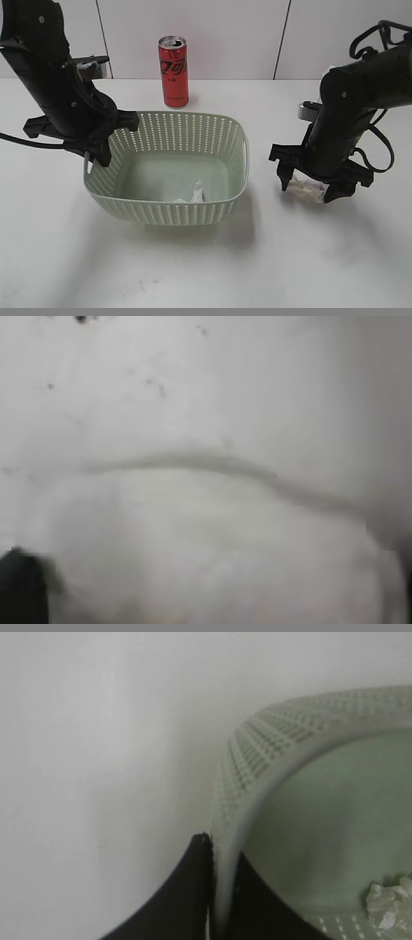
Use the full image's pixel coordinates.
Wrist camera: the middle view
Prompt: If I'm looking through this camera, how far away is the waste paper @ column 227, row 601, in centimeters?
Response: 11.1 centimeters.

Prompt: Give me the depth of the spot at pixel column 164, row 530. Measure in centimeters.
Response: 11.0 centimeters.

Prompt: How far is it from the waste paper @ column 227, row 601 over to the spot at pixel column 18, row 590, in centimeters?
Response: 3.2 centimeters.

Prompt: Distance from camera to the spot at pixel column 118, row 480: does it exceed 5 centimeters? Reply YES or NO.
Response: YES.

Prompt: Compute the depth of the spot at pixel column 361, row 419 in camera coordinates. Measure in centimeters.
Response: 10.6 centimeters.

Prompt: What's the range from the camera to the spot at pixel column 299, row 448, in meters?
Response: 0.108 meters.

